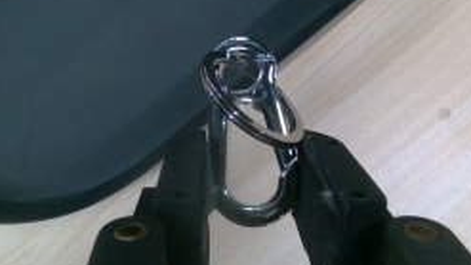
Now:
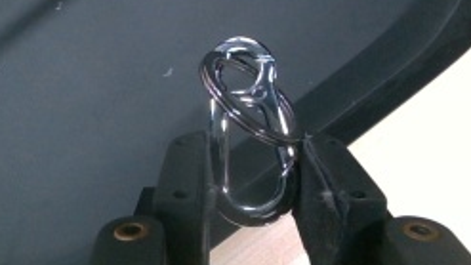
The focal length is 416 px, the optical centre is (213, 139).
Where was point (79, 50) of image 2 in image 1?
out of view
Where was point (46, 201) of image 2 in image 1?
[53, 104]
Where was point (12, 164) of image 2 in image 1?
[20, 71]
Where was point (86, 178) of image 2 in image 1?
[87, 82]
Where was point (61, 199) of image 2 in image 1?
[66, 102]
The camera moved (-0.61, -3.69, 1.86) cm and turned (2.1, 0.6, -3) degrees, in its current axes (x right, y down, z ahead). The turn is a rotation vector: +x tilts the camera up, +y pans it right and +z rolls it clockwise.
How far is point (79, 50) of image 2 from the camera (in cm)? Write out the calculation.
Match in image 1: out of view, so can't triangulate
Estimated depth ≈ 15.9 cm
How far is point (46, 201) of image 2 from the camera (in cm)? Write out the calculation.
Match in image 1: (53, 104)
Lens distortion: small
Without the rotation = (53, 104) rotated by (-2.1, -0.6, 3) degrees = (50, 111)
Parallax in y = 111 − 201 = -90 px
Pixels from centre = 111 − 139 = -28 px
Depth = (focal length × move down − pixels from centre × move ahead) / parallax = (416 × (-3.69) − (-28) × 1.86) / (-90) = (-1535.04 − (-52.08)) / (-90) = -1482.96 / (-90) = 16.5 cm
